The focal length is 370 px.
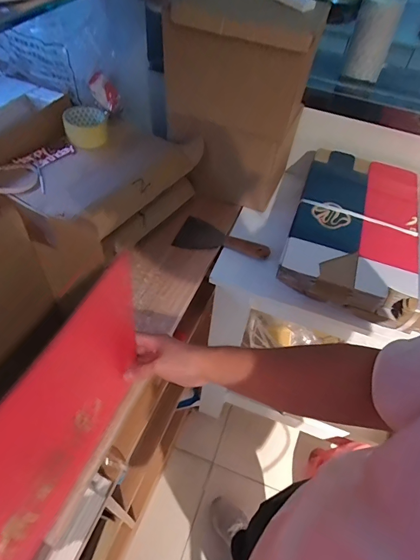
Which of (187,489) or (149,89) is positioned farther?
(187,489)

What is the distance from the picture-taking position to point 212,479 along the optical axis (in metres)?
1.223

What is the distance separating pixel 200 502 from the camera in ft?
3.835

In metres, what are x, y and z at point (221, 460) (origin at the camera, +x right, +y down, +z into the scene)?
(0.040, 0.621, 1.270)

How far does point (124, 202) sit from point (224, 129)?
0.240 metres

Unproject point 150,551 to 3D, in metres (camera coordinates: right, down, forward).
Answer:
(-0.173, 0.786, 1.070)

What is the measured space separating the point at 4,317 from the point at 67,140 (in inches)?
14.20

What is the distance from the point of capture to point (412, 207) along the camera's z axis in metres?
0.731

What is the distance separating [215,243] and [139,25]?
462mm

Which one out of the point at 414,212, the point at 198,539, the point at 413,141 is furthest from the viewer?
the point at 198,539

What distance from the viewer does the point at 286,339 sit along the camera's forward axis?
1200 millimetres

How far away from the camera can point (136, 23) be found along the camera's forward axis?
28.66 inches

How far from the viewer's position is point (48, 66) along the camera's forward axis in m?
0.707

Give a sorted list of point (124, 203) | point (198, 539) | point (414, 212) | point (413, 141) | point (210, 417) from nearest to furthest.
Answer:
point (124, 203) → point (414, 212) → point (413, 141) → point (198, 539) → point (210, 417)

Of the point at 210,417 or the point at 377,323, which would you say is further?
the point at 210,417

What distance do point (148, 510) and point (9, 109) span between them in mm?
1126

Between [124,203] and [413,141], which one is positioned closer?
[124,203]

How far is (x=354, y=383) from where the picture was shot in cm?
39.6

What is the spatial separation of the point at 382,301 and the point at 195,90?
490 mm

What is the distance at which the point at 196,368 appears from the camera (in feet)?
1.524

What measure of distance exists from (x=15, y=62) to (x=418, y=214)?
0.843 meters

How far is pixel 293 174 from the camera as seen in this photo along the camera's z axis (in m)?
0.926

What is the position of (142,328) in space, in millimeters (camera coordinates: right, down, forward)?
(-119, 86, 652)
